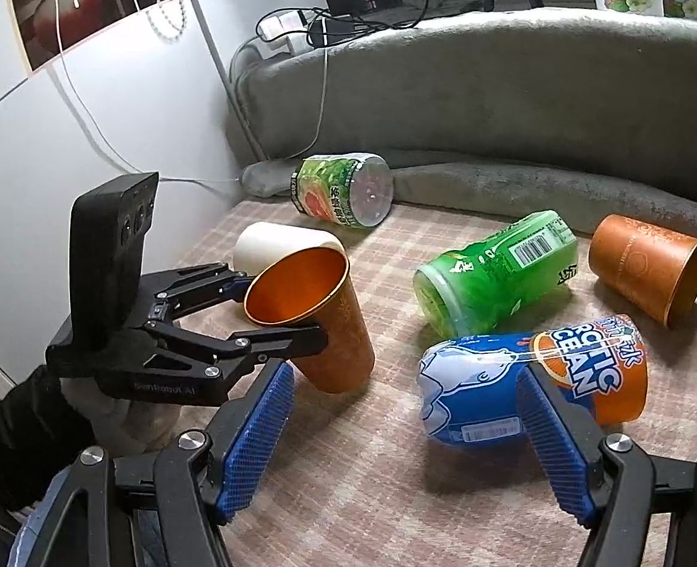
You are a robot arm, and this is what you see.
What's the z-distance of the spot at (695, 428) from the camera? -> The depth is 0.14 m.
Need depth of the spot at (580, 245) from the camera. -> It's 0.29 m away.
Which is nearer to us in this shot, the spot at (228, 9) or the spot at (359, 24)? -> Closer: the spot at (359, 24)
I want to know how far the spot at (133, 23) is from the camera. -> The depth is 0.42 m.
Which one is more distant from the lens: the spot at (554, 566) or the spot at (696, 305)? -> The spot at (696, 305), by depth.
